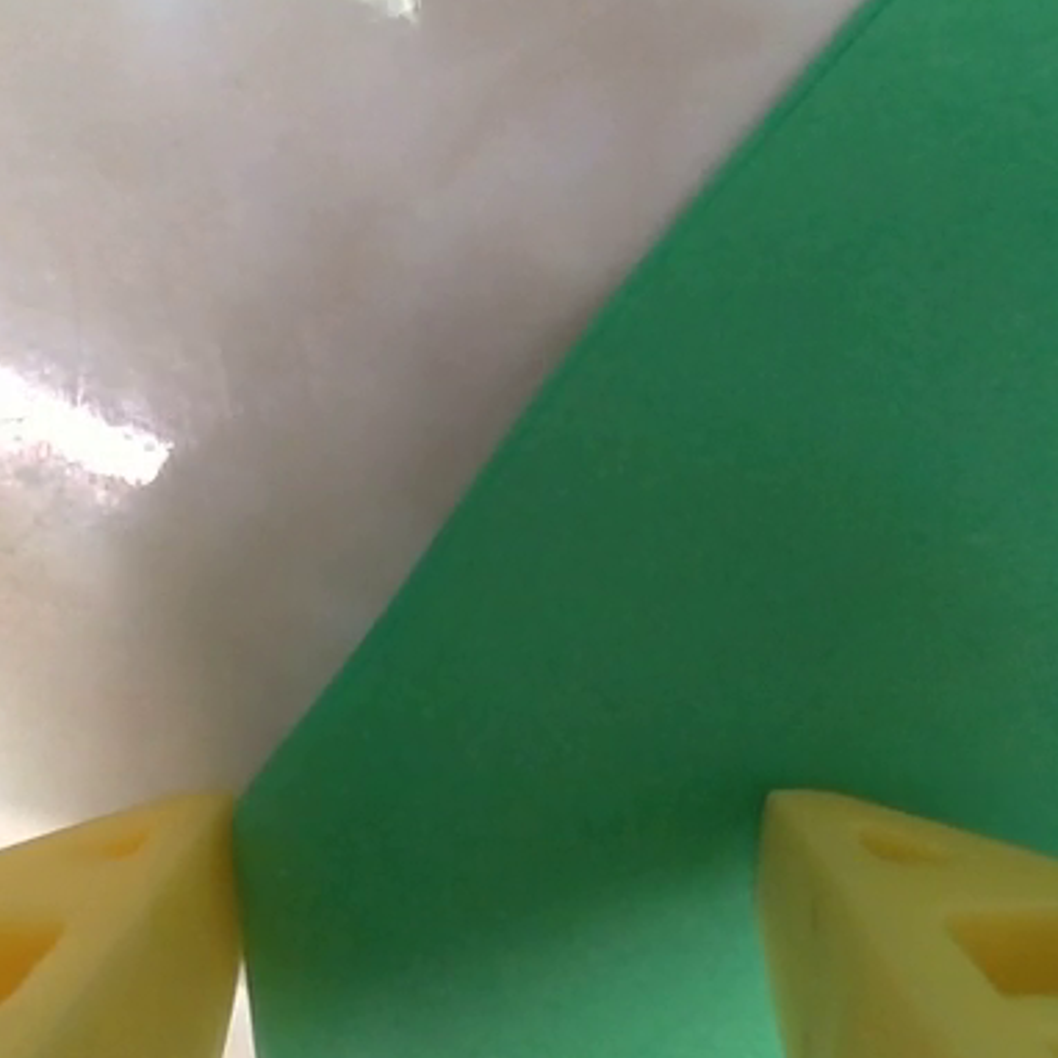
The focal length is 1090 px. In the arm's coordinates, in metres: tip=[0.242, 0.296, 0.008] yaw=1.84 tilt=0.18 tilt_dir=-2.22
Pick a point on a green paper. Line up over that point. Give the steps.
Green paper: at (951, 488)
Spot straight below the gripper: (506, 841)
Offset right in the picture ≈ 0.032 m
Offset up in the picture ≈ 0.034 m
Picture right, in the arm's axes = (cos(yaw), sin(yaw)) = (cos(1.84), sin(1.84)) = (-0.266, 0.964)
Picture up, in the arm's axes = (-sin(yaw), cos(yaw)) = (-0.964, -0.266)
Move = offset right × picture right + offset up × picture up = 0.032 × (-0.266, 0.964) + 0.034 × (-0.964, -0.266) = (-0.041, 0.022) m
Target = tip + move = (0.242, 0.296) + (-0.041, 0.022) = (0.201, 0.318) m
Length of the move = √((-0.041)² + 0.022²) = 0.047 m
Lined up before moving (within 0.02 m)? 0.047 ≥ 0.02, so no
